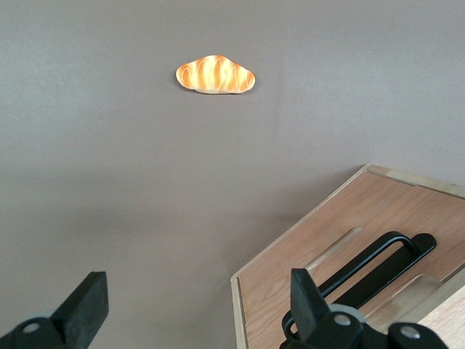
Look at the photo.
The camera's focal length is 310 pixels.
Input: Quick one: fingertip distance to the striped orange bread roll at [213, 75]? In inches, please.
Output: 16.2
